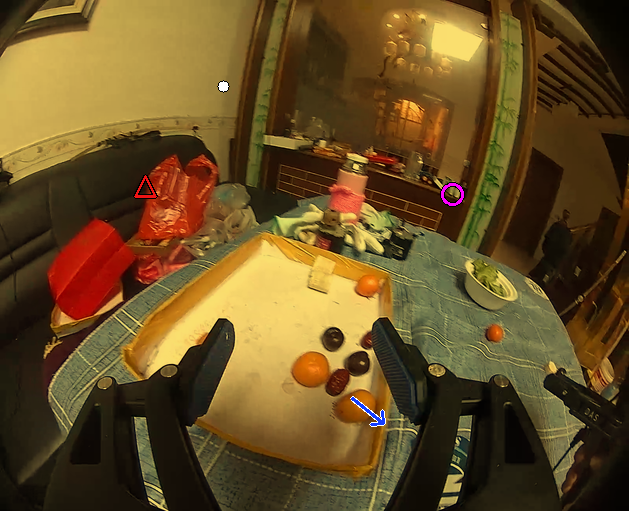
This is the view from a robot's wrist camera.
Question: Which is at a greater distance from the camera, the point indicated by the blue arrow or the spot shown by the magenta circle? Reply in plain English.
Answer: Looking at the point indicated by the blue arrow and the spot shown by the magenta circle, the one further back is the spot shown by the magenta circle.

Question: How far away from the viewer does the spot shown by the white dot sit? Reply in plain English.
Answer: The distance between the lens and the spot shown by the white dot is 54.3 inches.

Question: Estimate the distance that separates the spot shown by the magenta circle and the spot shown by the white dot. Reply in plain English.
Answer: The estimated distance from the spot shown by the white dot to the spot shown by the magenta circle is 65.8 inches.

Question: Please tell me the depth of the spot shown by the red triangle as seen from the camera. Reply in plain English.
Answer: Seen from the camera, the spot shown by the red triangle lies at a depth of 37.5 inches.

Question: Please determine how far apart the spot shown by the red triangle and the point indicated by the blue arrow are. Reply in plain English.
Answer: From the spot shown by the red triangle to the point indicated by the blue arrow it is 48.7 inches.

